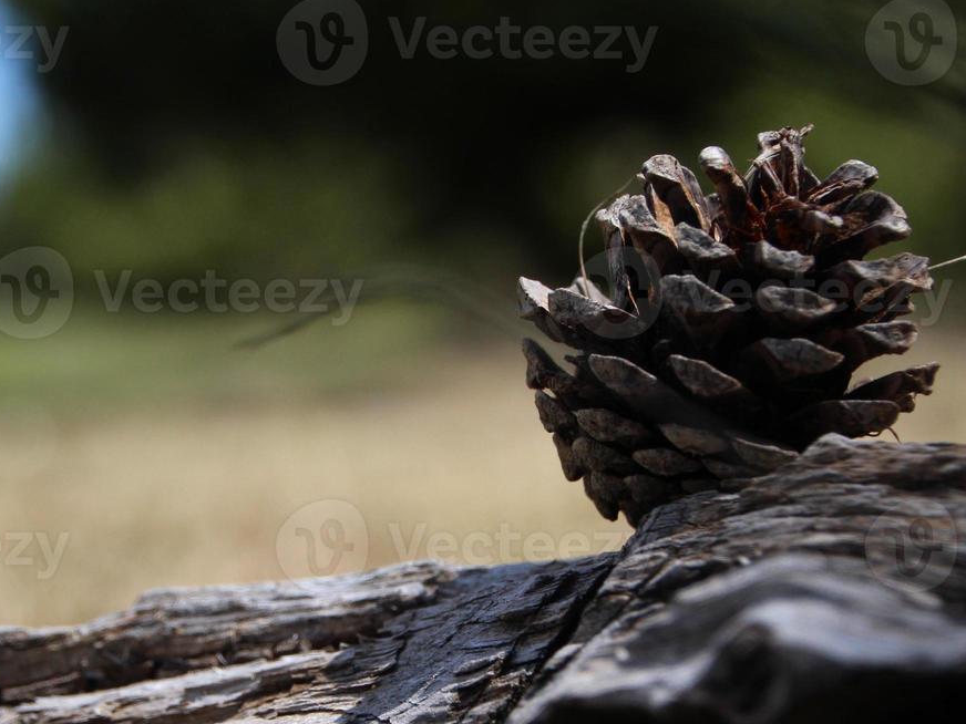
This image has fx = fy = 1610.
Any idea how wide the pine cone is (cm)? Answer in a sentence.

The pine cone measures 6.0 cm across.

